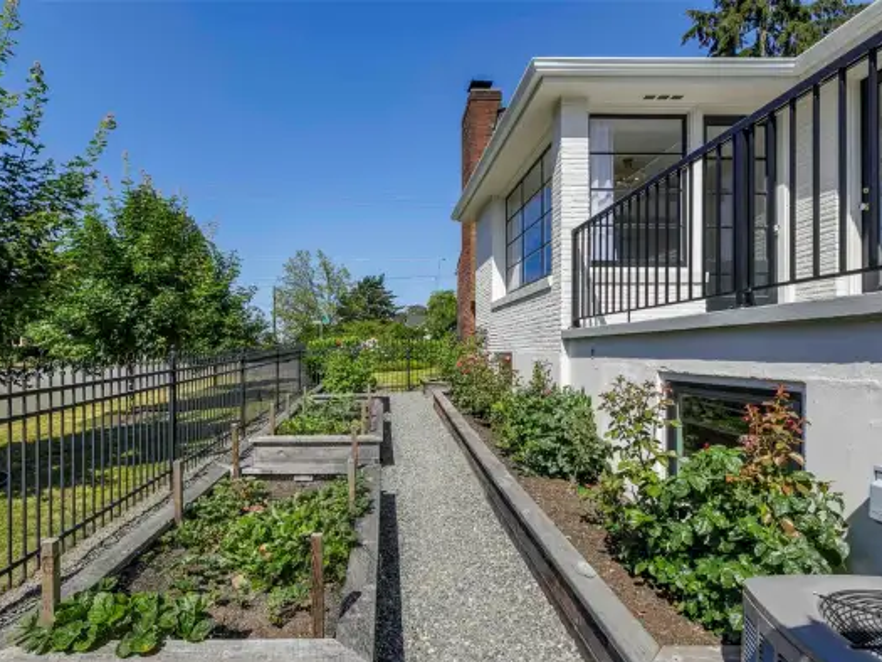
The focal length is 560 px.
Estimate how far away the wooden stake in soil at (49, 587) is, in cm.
242.2
